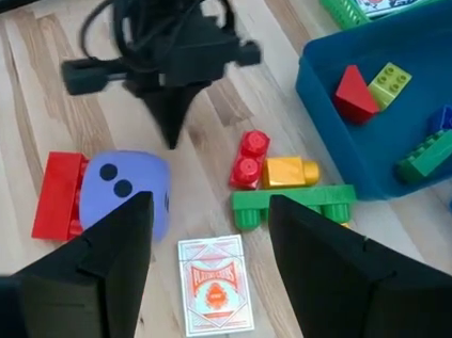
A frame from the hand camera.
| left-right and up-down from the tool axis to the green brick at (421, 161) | 24.7 cm right / 8.6 cm down. |
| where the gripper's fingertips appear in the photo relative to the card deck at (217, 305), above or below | Above. |
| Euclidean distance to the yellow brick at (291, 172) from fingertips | 28.2 cm. |
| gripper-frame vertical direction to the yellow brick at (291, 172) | Down. |
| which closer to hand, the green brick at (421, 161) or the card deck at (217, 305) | The card deck. |
